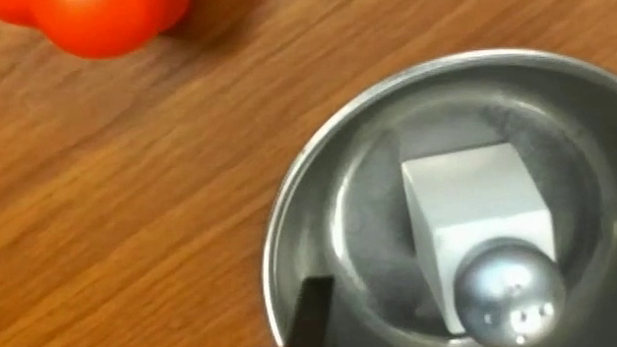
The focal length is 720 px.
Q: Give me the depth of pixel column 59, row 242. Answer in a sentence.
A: I'd estimate 0.237 meters.
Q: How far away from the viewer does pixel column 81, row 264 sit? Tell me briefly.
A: About 0.239 meters from the camera.
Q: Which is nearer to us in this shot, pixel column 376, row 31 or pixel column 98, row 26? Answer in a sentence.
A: Pixel column 98, row 26 sits closer.
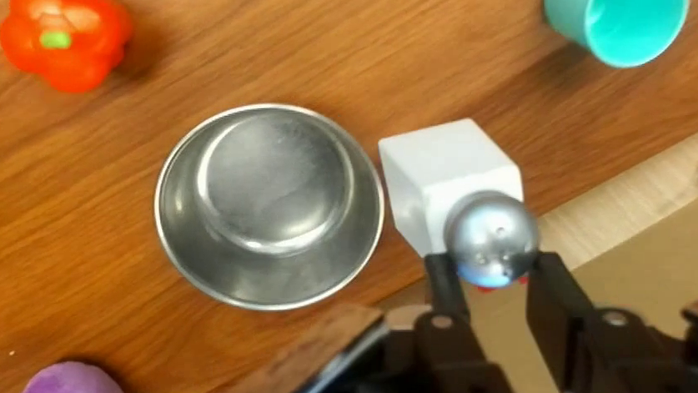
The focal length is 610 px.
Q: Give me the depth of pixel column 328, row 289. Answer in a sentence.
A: I'd estimate 0.338 meters.
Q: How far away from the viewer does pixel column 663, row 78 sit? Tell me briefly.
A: About 0.354 meters from the camera.
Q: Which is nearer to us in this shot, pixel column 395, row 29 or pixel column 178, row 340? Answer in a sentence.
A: Pixel column 395, row 29 sits closer.
